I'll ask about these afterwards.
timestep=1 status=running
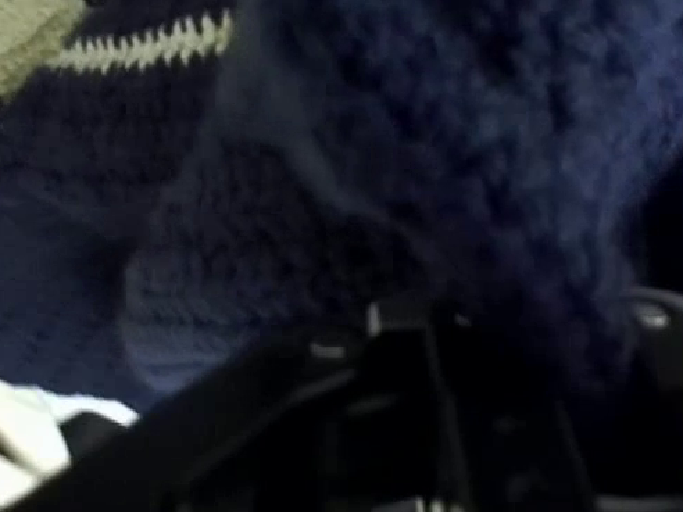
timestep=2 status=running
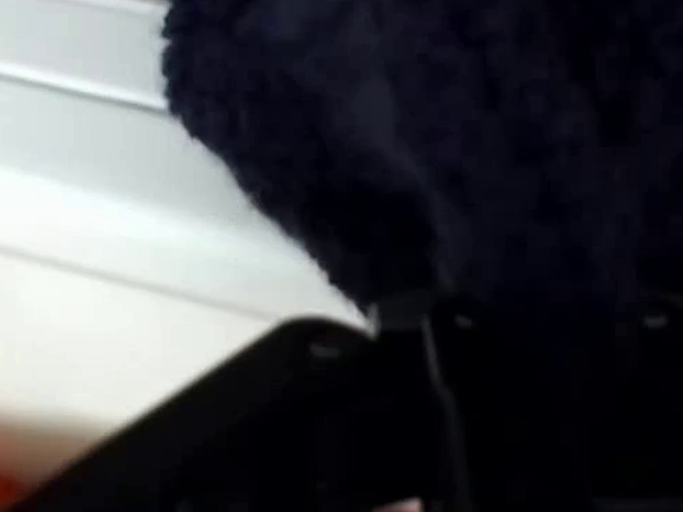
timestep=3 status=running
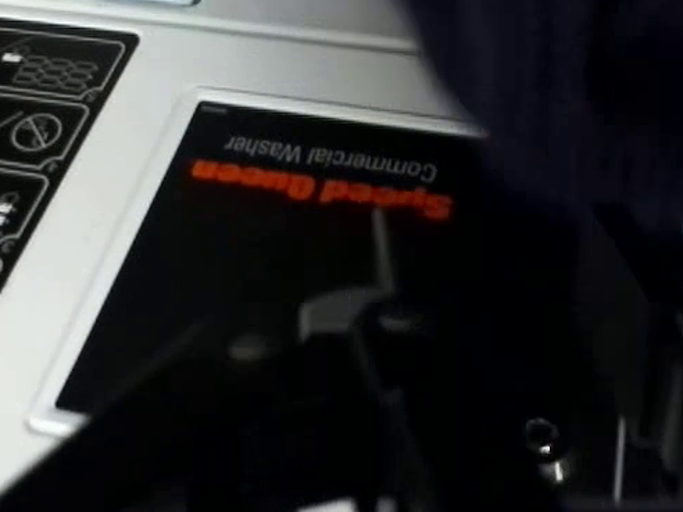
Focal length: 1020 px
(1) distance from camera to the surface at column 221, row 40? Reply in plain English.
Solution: The camera is 41.7 cm from the surface at column 221, row 40.
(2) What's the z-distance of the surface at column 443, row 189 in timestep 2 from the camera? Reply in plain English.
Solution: Close to 12.7 cm.
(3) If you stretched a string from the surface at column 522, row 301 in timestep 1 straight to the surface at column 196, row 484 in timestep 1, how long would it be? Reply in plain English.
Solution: About 4.5 cm apart.
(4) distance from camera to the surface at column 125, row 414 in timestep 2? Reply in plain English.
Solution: 37.5 cm or so.
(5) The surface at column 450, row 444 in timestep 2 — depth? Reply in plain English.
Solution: Roughly 9.9 cm from the viewpoint.
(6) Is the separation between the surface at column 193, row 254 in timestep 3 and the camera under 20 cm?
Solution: no
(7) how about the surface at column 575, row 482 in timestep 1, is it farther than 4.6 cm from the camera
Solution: yes
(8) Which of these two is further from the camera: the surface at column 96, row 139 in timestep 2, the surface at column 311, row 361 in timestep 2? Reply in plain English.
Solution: The surface at column 96, row 139 in timestep 2, it's more distant.
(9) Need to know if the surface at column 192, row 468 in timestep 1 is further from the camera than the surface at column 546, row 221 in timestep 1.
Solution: no
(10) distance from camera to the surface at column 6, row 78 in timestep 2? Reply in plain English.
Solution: The camera is 30.2 cm from the surface at column 6, row 78 in timestep 2.
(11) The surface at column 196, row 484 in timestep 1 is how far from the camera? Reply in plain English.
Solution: Approximately 9.8 cm.
